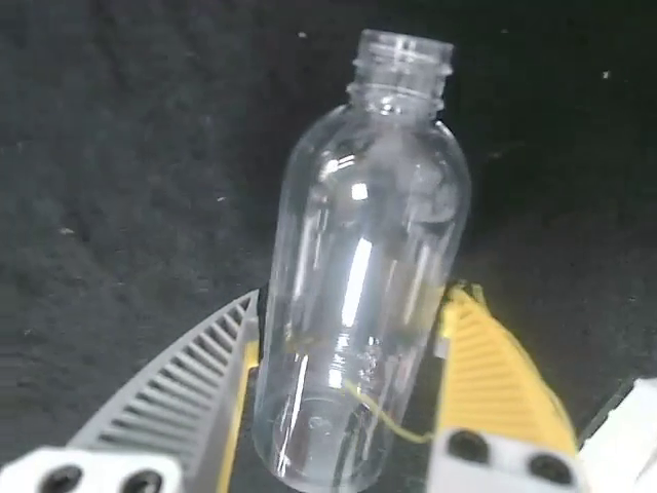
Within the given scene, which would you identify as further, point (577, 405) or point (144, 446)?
point (577, 405)

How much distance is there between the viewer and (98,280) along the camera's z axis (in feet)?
0.480

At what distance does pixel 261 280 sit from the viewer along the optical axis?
0.145 meters

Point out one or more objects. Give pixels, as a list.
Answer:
- clear uncapped bottle (370, 236)

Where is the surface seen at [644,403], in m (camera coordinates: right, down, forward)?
(0.115, 0.057, 0.163)

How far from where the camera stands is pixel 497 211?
13.5cm

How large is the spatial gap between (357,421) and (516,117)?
0.090m

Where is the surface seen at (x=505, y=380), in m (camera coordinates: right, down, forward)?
(0.039, 0.029, 0.096)

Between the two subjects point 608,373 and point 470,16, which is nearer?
point 470,16

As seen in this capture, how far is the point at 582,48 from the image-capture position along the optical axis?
0.117 meters

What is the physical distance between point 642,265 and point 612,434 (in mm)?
70

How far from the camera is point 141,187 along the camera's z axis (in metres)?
0.133

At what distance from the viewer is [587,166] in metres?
0.130

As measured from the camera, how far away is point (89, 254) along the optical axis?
0.467 ft

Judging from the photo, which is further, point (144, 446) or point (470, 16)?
point (470, 16)

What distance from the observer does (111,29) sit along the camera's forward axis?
117 mm

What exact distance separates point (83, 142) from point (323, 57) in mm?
69

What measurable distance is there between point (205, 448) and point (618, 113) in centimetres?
12.9
